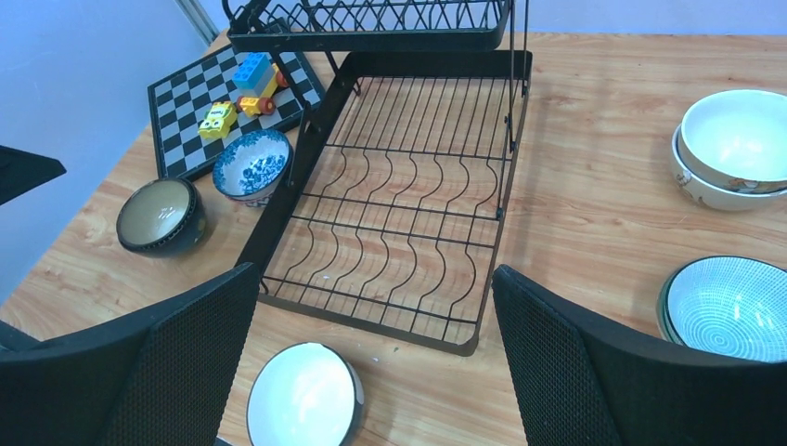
[INFO] the white bowl seen at (304, 411) fingertip range (inches): 12.8
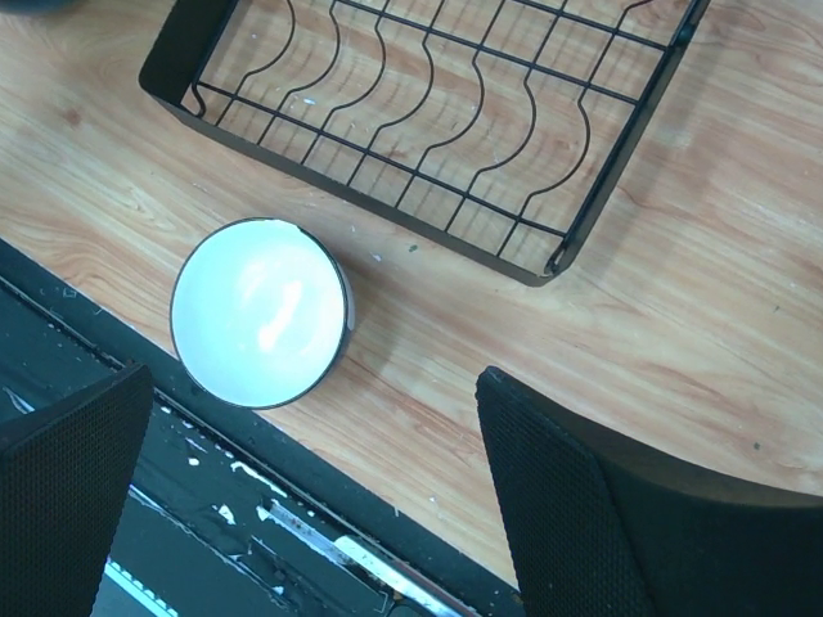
[INFO] the white bowl seen at (261, 314) fingertip range (inches): 8.5
